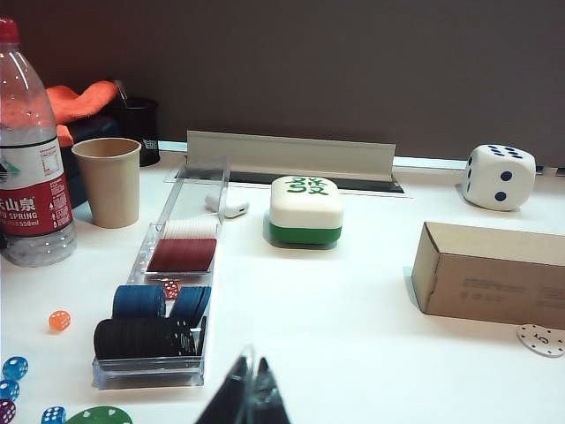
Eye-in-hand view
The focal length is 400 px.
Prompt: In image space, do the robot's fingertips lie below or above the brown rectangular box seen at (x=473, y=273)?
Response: below

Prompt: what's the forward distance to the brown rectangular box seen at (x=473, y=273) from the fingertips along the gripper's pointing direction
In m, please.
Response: 0.224 m

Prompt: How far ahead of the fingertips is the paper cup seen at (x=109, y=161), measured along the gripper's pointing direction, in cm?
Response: 34.8 cm

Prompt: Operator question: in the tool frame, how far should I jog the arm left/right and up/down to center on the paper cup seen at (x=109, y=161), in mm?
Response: left 193 mm, then down 85 mm

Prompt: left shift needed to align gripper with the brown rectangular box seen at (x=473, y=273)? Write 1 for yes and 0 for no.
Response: 0

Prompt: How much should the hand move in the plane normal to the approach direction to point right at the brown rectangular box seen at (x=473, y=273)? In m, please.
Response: right 0.170 m, then down 0.141 m

